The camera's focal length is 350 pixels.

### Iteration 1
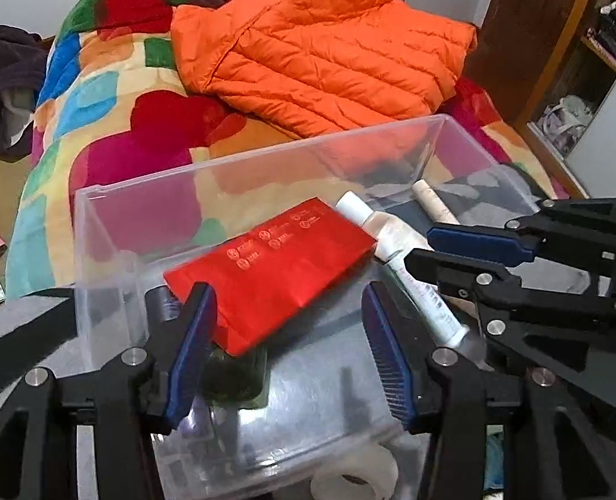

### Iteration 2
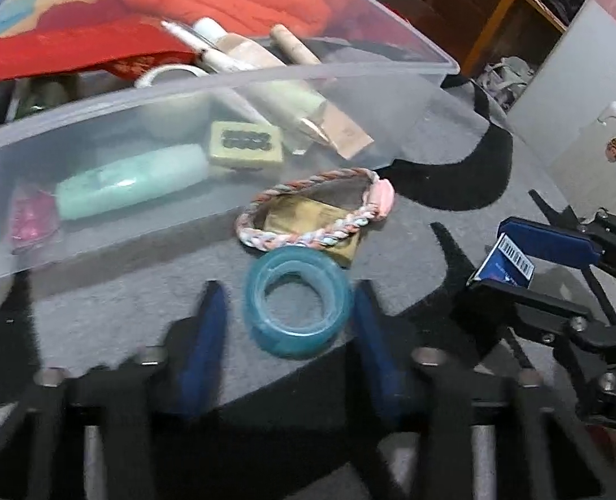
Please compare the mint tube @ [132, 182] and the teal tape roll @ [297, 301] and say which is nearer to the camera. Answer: the mint tube
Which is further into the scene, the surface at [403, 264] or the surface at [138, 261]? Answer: the surface at [403, 264]
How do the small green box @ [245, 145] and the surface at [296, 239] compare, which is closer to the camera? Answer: the small green box @ [245, 145]
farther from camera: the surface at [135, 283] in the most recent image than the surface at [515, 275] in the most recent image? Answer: no
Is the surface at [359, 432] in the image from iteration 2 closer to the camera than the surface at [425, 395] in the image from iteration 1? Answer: no
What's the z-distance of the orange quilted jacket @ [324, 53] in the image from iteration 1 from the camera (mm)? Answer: 433mm
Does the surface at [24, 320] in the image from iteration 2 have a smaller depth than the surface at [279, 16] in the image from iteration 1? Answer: yes
